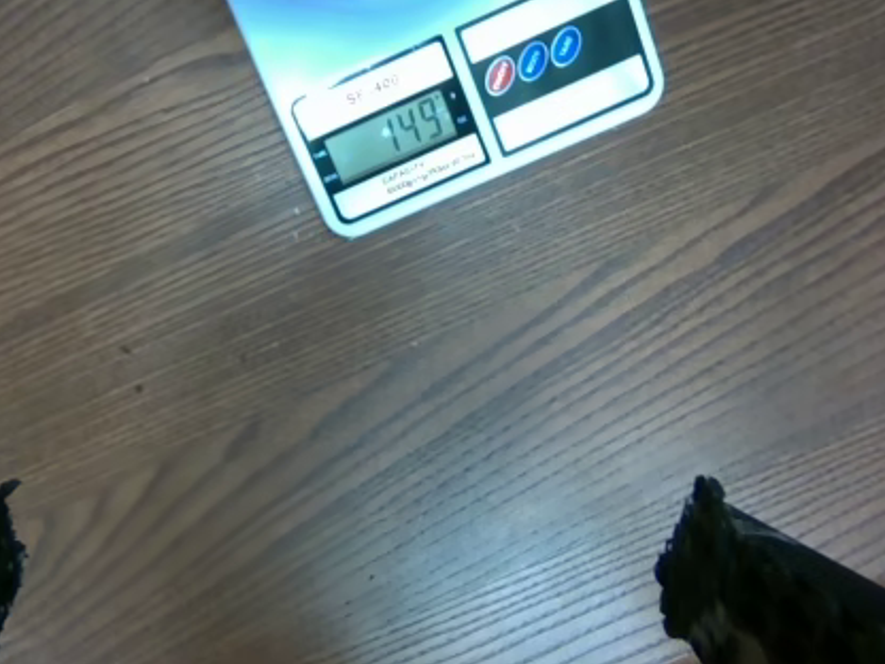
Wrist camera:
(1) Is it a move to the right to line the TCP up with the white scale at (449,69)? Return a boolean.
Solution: true
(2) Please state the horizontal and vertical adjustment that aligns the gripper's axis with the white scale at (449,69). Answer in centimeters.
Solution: The in-plane displacement from the gripper axis to the white scale at (449,69) amounts to 3.9 cm to the right and 2.8 cm up.
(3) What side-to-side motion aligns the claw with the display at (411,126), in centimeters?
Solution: In the left-right direction, the display at (411,126) is displaced from the claw by 2.4 cm to the right.
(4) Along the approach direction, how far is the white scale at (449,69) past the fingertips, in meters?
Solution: The gripper's remaining advance to be level with the white scale at (449,69) is 0.222 m.
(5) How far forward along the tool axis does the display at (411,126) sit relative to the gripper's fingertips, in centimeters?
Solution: Along the gripper's pointing direction, the display at (411,126) lies ahead of the fingertips by 21.8 cm.
